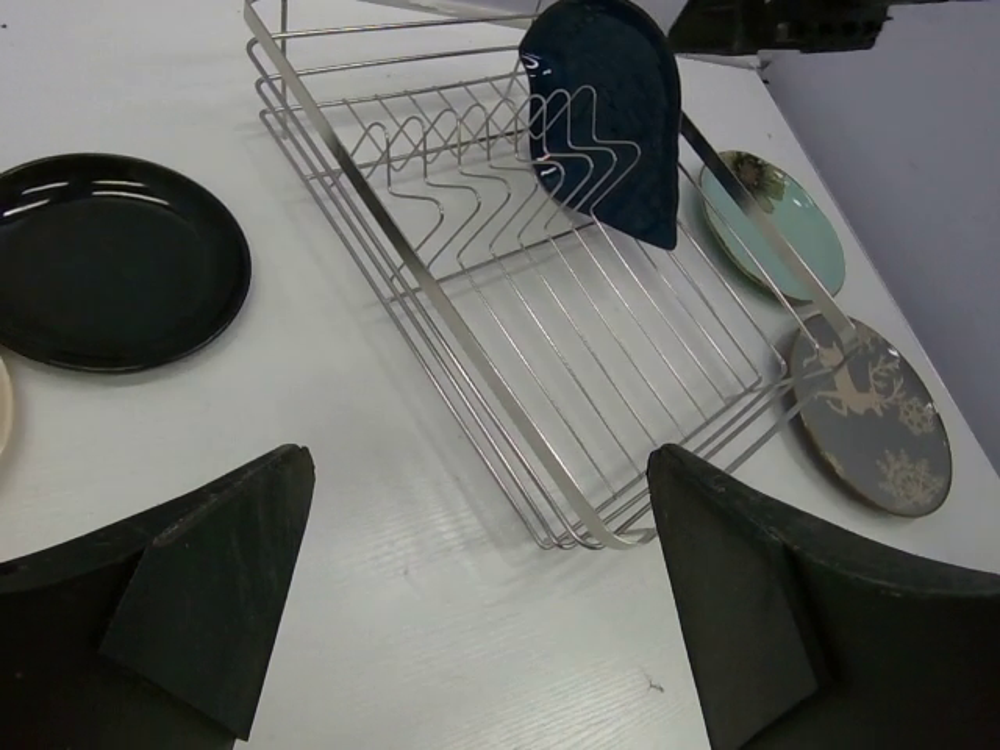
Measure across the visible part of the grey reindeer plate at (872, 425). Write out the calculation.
Real span ≈ 21.4 cm
Edges: (819, 317), (918, 516)
Apparent span = √((918 - 819)² + (516 - 317)²) = 222 px
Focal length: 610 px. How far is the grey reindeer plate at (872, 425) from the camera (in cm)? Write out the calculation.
Depth = focal length × real span / apparent span = 610 × 21.4 / 222 = 58.8 cm
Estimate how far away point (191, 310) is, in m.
0.370
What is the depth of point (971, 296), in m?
0.725
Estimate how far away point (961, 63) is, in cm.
70.5
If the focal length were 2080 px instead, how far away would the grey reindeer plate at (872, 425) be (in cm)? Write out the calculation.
Depth = focal length × real span / apparent span = 2080 × 21.4 / 222 = 200.5 cm
